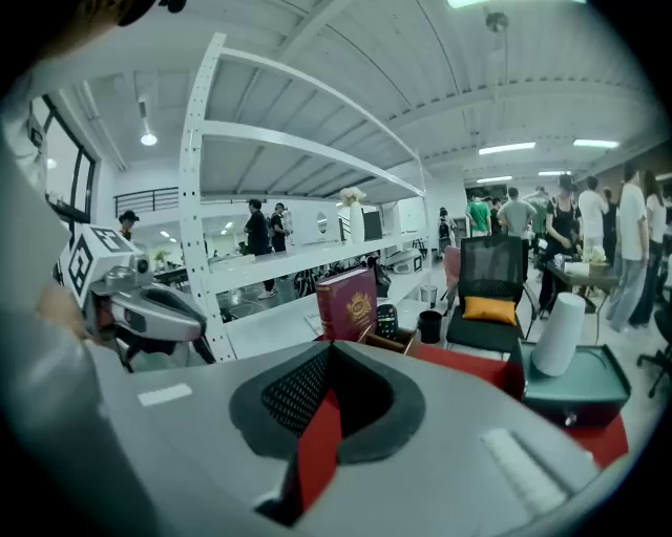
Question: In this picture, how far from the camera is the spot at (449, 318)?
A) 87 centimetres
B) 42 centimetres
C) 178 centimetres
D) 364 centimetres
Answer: A

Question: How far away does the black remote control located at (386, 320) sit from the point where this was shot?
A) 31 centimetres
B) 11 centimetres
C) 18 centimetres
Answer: A

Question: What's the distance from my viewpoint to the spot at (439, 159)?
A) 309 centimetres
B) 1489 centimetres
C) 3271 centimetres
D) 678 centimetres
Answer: A

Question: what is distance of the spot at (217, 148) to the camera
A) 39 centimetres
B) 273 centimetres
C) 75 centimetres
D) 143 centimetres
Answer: A

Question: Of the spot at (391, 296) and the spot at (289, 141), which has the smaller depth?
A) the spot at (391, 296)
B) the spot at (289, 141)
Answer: B

